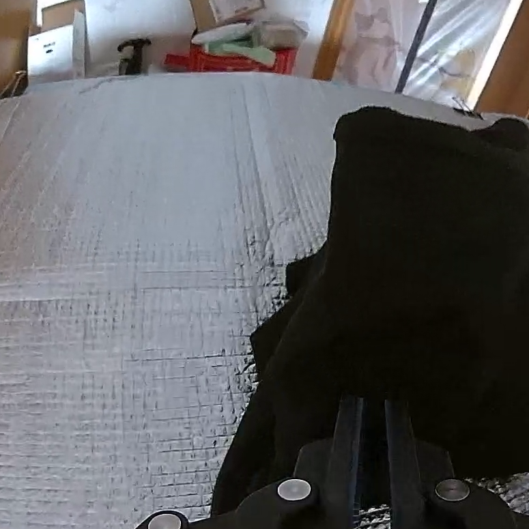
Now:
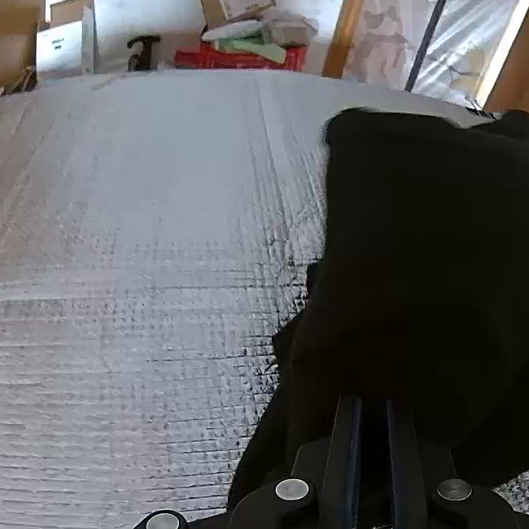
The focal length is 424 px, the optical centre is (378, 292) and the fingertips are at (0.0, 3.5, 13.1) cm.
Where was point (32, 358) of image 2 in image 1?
[17, 358]
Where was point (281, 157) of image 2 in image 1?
[265, 160]
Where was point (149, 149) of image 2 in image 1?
[134, 153]
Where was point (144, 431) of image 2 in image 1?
[124, 430]
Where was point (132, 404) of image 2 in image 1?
[113, 403]
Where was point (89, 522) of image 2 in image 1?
[70, 519]
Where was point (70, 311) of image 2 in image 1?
[54, 312]
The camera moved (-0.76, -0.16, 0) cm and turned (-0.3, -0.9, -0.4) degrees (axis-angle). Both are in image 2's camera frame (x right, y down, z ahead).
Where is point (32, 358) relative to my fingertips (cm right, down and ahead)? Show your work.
Match in image 1: (17, 358)
Lens distortion: too large to triangulate
Estimated depth ≈ 14.5 cm
Right of the camera ≈ -16.0 cm
Down from the camera ≈ 3.0 cm
From the fingertips = (right, down, depth) - fingertips = (-16.0, 3.0, 14.5) - (0.0, 3.5, 13.1) = (-16.0, -0.5, 1.4) cm
Between the fingers? no
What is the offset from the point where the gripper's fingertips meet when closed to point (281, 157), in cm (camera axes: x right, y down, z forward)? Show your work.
Match in image 1: (265, 160)
Lens distortion: small
Corrected for the turn = (265, 160) rotated by (0.3, 0.9, 0.4) degrees = (273, 157)
Parallax in x = 273 - 281 = -8 px, too small to triangulate
Estimated depth ≈ 30.7 cm
Right of the camera ≈ -7.4 cm
Down from the camera ≈ -10.4 cm
From the fingertips = (right, down, depth) - fingertips = (-7.4, -10.4, 30.7) - (0.0, 3.5, 13.1) = (-7.4, -13.9, 17.6) cm
Between the fingers? no
